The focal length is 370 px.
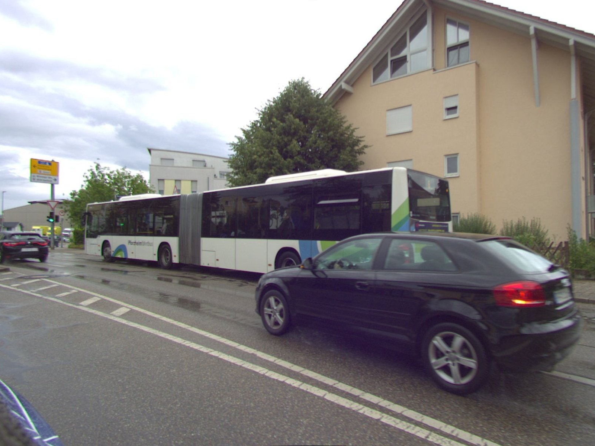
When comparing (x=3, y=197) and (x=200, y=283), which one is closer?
(x=200, y=283)

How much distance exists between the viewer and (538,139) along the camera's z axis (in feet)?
51.1

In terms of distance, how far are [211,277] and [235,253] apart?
4.65 feet

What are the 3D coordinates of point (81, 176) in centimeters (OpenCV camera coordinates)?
(-1743, -366, 3080)

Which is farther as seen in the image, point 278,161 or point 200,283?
point 278,161

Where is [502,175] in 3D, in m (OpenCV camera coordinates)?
(9.32, -2.09, 16.48)

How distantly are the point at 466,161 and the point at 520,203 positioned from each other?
2949mm

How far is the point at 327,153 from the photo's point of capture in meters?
17.8

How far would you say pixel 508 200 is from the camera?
16.1 meters

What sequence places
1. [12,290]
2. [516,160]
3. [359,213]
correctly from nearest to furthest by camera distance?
[359,213]
[12,290]
[516,160]

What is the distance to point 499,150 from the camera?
653 inches

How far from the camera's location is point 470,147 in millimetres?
16768

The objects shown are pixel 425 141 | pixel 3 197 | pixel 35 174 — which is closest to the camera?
pixel 425 141

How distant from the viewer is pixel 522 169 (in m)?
16.0

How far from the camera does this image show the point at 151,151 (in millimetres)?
50391

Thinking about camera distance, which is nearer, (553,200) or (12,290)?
(12,290)

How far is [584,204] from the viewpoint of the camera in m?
14.5

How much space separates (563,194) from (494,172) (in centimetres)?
290

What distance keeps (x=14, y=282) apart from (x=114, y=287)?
20.5ft

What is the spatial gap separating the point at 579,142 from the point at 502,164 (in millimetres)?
2947

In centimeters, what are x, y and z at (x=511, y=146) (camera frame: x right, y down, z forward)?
(961, -335, 1625)

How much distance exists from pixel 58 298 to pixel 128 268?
23.8ft

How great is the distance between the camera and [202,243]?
1259 centimetres
